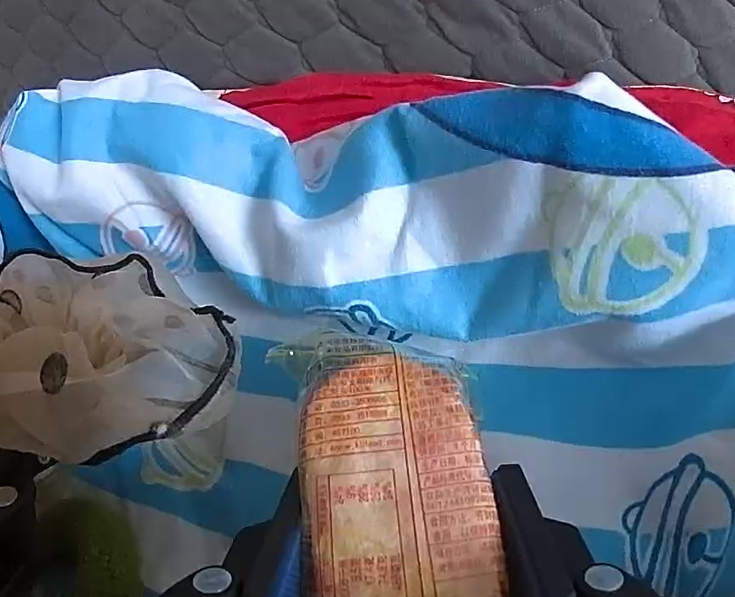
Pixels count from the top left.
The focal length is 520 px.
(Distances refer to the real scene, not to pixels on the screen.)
| the spot at [312, 394]–the spot at [585, 95] distance | 0.088 meters |
| the spot at [414, 270] z-depth | 0.125 meters |
| sensor-to-spot at [522, 352] distance | 0.136 meters |
| the spot at [585, 95]-to-spot at [59, 277] depth gap | 0.035 meters |
| range the spot at [165, 375] to the spot at [414, 270] | 0.064 meters |
